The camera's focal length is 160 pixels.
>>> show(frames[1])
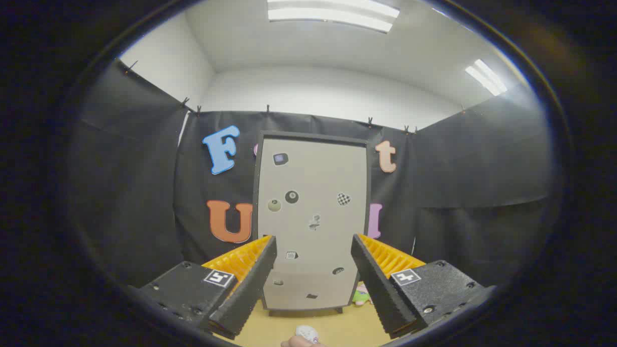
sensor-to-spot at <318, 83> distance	166.5 centimeters.
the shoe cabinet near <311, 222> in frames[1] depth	50.0 centimeters.
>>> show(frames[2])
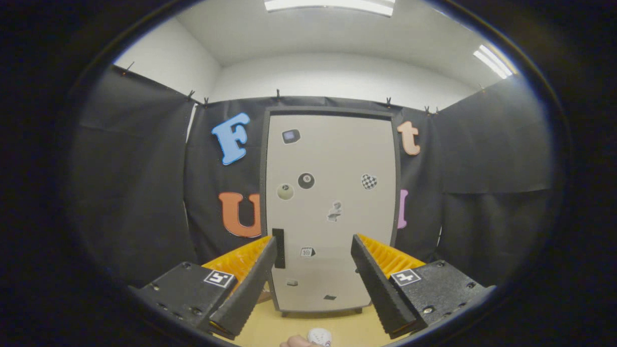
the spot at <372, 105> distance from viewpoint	104.7 centimeters.
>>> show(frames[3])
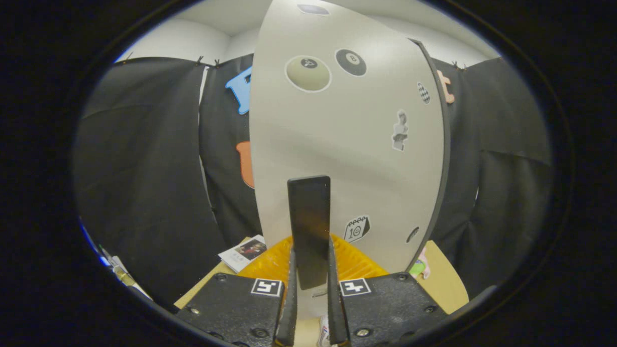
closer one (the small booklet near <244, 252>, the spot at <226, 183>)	The small booklet near <244, 252>.
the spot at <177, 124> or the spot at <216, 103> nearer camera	The spot at <177, 124>.
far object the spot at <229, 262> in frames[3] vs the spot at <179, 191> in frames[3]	The spot at <179, 191> in frames[3].
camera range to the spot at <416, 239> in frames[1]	105.4 centimeters.
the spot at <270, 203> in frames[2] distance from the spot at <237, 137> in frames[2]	76.1 centimeters.
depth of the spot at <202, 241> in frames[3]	80.1 centimeters.
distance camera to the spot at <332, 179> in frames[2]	42.3 centimeters.
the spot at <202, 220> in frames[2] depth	84.4 centimeters.
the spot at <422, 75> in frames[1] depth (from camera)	157.5 centimeters.
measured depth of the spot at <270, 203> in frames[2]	41.5 centimeters.
